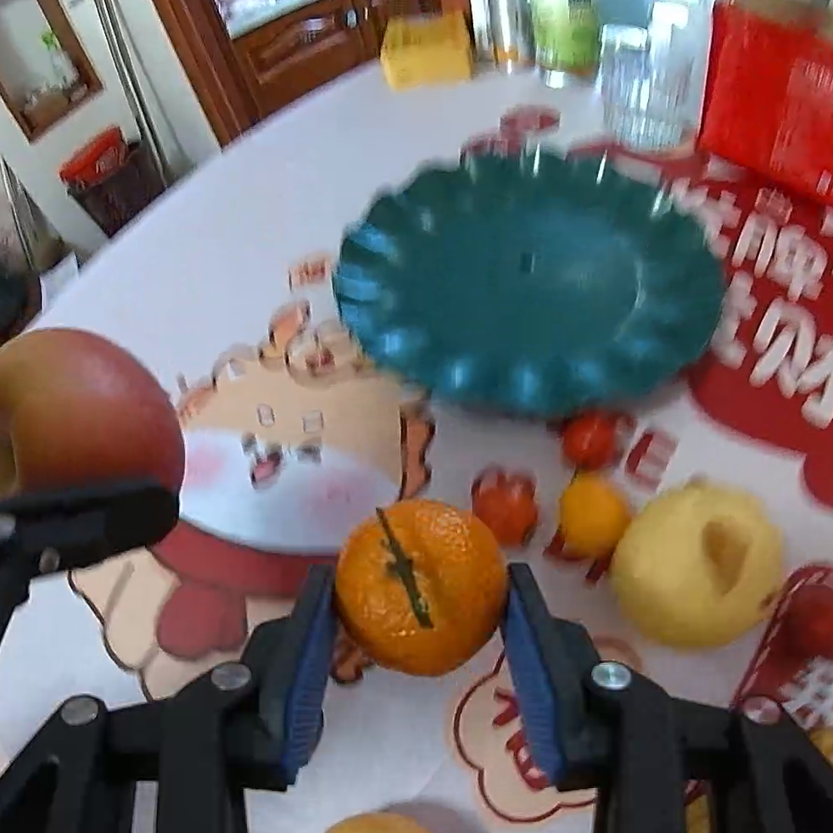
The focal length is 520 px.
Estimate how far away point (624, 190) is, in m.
0.315
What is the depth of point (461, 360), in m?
0.279
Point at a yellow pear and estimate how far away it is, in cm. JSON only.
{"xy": [697, 572], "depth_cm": 16.0}
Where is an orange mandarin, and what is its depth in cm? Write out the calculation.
Pixel: (422, 584)
Opposite edges: (336, 562), (502, 611)
Apparent size = sqrt((502 - 336)**2 + (611 - 562)**2) = 173 px
Real size ~ 3.7 cm
Distance = focal length * real size / apparent size = 520 * 3.7 / 173 = 11.1 cm
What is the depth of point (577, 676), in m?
0.076
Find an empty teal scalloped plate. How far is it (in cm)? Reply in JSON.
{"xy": [672, 300], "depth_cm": 27.0}
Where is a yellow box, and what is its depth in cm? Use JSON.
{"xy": [426, 50], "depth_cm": 45.7}
